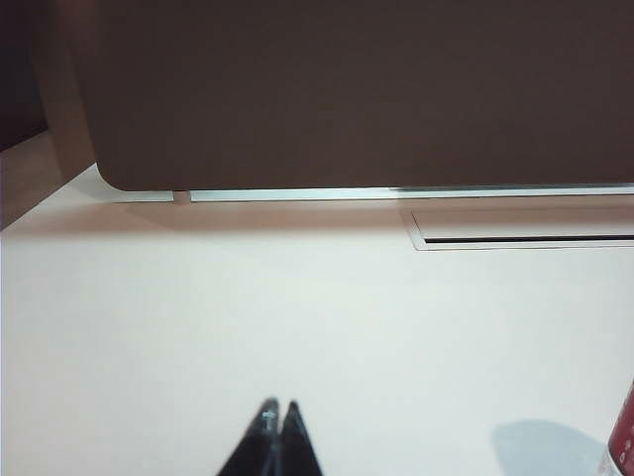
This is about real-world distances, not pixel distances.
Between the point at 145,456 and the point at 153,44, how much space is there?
45.3cm

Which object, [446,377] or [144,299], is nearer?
[446,377]

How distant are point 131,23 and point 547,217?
1.840ft

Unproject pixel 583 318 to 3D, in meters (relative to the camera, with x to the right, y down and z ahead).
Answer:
(0.226, 0.070, 0.395)

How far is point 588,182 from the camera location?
2.089 ft

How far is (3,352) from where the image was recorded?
367 millimetres

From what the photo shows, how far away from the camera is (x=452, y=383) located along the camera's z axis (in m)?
0.329

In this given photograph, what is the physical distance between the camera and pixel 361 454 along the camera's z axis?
277 millimetres

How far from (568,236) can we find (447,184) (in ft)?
0.556

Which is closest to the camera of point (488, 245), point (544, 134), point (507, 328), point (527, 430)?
point (527, 430)

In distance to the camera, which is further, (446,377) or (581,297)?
(581,297)

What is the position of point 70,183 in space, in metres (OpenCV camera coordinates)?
(-0.412, -0.089, 0.732)

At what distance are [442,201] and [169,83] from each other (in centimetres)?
39.4

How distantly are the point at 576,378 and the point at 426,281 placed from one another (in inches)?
6.25

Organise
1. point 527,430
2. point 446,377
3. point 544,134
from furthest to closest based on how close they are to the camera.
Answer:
1. point 544,134
2. point 446,377
3. point 527,430

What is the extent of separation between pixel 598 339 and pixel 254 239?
36.5 cm

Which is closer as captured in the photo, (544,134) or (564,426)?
(564,426)

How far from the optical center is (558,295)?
0.430m

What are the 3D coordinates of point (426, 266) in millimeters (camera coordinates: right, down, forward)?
(108, 29, 481)

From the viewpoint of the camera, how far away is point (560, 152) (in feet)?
2.004

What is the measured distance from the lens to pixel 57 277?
0.473 metres

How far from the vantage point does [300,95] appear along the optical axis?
1.857ft

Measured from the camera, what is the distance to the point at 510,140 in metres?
0.600
